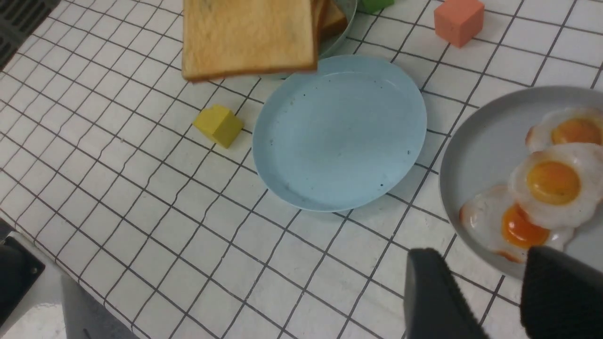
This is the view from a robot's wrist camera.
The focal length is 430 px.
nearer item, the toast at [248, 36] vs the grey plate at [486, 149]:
The toast.
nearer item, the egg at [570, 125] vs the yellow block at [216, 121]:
The egg.
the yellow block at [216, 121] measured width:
49 mm.
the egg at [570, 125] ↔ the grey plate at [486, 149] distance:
71 mm.
